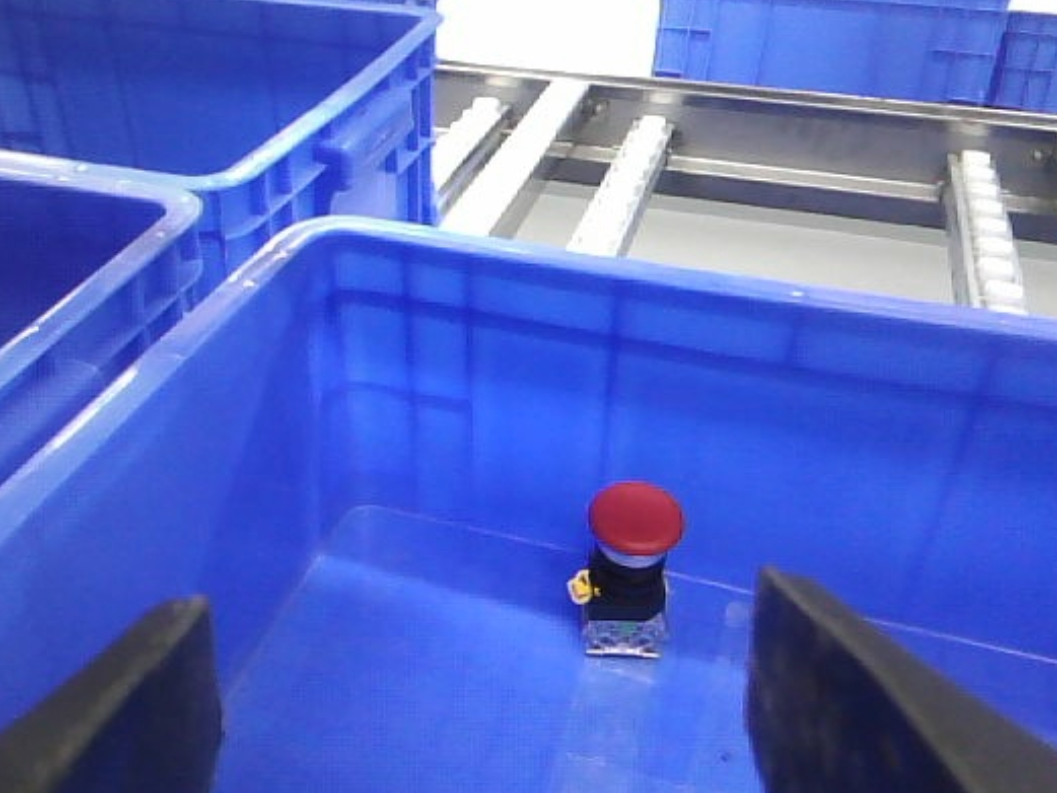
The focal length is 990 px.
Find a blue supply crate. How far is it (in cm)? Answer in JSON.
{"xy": [749, 25], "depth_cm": 113.3}
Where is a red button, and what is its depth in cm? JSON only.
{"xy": [638, 520], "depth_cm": 39.0}
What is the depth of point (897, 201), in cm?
91.1
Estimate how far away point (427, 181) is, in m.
0.715
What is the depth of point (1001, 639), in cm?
42.4
